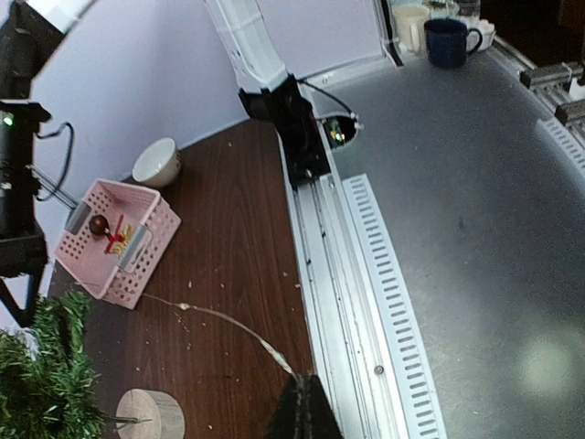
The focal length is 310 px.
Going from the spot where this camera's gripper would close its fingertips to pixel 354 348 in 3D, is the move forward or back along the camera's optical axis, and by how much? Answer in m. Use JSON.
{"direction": "forward", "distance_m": 0.246}

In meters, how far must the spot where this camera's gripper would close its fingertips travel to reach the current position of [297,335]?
0.29

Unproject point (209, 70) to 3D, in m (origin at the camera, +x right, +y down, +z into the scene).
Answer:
(-0.198, -0.345, 0.593)

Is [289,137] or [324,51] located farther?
[324,51]

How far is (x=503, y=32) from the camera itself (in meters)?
0.55

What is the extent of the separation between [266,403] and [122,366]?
28.0 centimetres

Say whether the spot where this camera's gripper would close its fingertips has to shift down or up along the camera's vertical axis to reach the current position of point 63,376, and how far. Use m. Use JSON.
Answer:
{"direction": "down", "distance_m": 0.085}

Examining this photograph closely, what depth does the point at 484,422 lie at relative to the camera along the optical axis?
0.24 metres

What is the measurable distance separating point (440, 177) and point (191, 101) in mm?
560

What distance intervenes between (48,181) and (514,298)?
1133mm

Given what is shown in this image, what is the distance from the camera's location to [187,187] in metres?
0.59

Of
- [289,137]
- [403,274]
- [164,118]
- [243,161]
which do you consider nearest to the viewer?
[403,274]

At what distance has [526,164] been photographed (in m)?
0.37

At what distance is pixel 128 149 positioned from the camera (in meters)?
0.72

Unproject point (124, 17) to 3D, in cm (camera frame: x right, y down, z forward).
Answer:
(-35.1, -42.2, 44.7)

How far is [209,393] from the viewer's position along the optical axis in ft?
1.19

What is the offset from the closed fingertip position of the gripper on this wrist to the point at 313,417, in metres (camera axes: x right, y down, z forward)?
(0.002, -0.006, -0.026)

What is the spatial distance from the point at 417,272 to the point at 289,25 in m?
0.54

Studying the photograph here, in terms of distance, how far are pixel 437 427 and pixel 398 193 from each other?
0.31m

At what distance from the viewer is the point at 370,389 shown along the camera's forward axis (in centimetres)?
30.8

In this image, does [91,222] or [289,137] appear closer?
[289,137]

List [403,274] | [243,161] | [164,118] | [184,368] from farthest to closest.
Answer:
[164,118], [243,161], [184,368], [403,274]

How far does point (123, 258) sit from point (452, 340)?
1.568ft

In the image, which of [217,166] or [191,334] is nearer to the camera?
[191,334]

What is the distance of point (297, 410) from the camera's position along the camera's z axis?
7.0 cm

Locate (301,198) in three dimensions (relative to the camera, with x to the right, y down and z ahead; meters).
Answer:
(0.001, -0.048, 0.480)

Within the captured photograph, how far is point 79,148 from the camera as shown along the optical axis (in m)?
0.67
